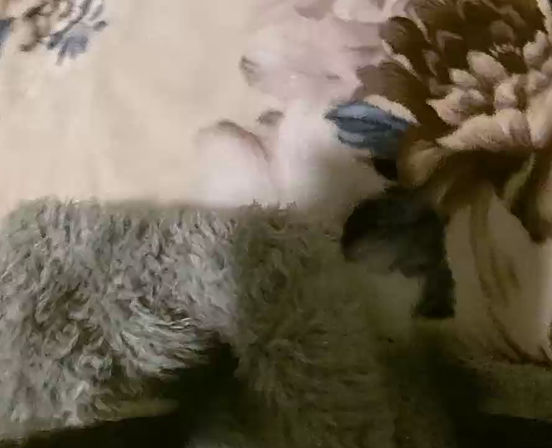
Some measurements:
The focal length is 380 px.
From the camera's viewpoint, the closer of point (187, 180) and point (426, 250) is point (426, 250).
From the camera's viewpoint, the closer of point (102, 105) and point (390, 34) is point (390, 34).
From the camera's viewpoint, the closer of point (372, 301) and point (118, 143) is point (372, 301).
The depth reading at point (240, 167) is 16.7 cm.
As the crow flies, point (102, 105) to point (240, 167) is 9.6 cm.
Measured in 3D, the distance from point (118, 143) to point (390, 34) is 14.8 cm.
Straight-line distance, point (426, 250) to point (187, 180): 11.0 cm.
